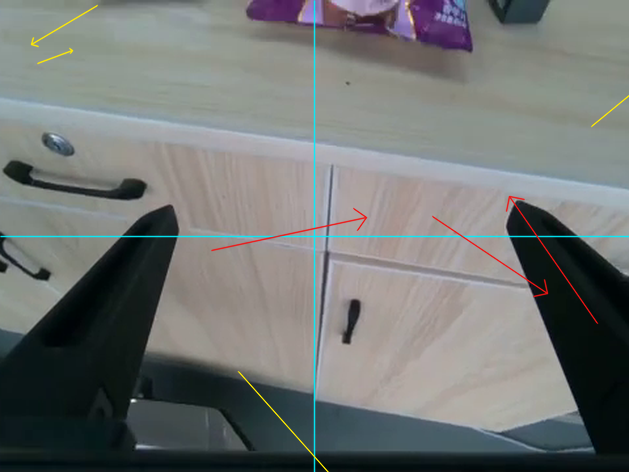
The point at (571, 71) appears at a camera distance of 12.5 inches.
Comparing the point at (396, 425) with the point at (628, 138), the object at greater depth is the point at (396, 425).
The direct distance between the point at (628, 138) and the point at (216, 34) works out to 11.5 inches.
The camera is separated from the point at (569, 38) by 13.3 inches.
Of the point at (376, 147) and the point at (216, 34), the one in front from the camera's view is the point at (376, 147).
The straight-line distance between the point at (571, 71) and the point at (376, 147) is 7.0 inches.
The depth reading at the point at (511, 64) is 12.5 inches.
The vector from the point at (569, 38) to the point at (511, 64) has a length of 2.7 inches.
